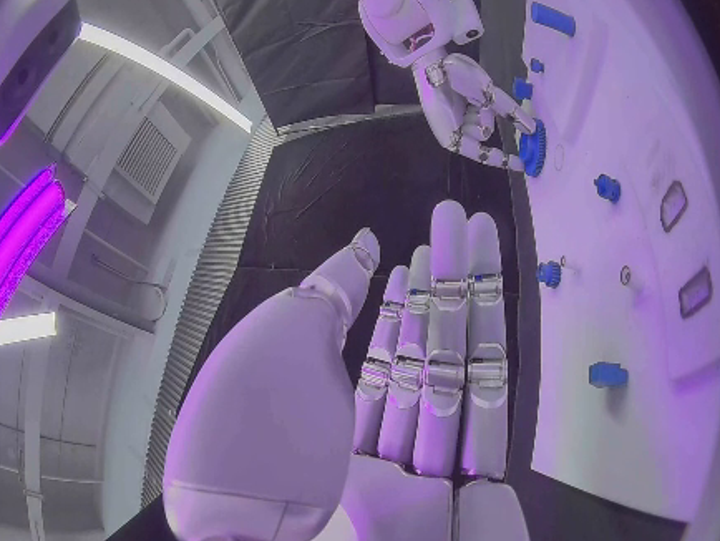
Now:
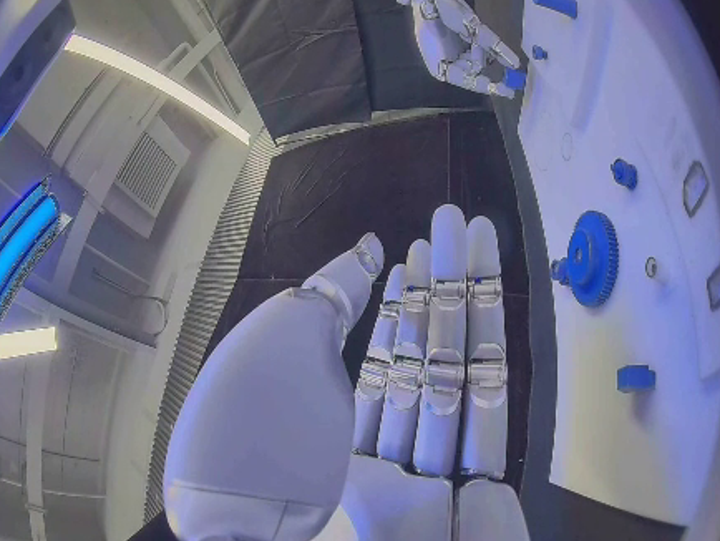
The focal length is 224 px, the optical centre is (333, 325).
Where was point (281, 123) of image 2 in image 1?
[283, 113]
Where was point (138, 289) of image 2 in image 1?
[137, 275]
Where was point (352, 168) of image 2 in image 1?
[353, 161]
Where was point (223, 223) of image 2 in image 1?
[223, 210]
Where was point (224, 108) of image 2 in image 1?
[226, 95]
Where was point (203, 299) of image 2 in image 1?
[202, 286]
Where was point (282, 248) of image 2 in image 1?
[283, 237]
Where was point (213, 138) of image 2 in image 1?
[214, 125]
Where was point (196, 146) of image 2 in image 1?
[197, 133]
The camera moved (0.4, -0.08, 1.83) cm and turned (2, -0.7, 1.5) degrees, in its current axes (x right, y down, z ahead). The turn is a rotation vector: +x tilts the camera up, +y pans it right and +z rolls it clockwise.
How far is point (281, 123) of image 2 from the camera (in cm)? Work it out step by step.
In image 1: (283, 113)
Lens distortion: too large to triangulate
Estimated depth ≈ 117.0 cm
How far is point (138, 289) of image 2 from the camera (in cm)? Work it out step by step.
In image 1: (137, 275)
Lens distortion: too large to triangulate
Estimated depth ≈ 150.7 cm
